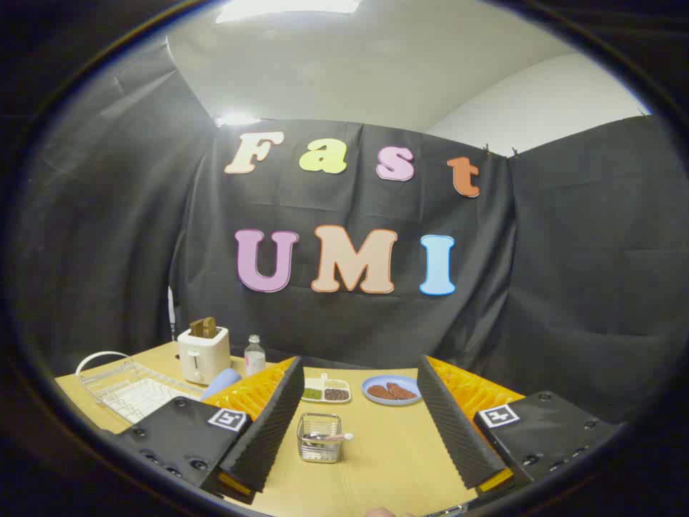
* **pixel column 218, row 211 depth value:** 106.8 cm
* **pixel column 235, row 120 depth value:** 120.9 cm
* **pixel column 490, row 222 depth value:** 104.8 cm
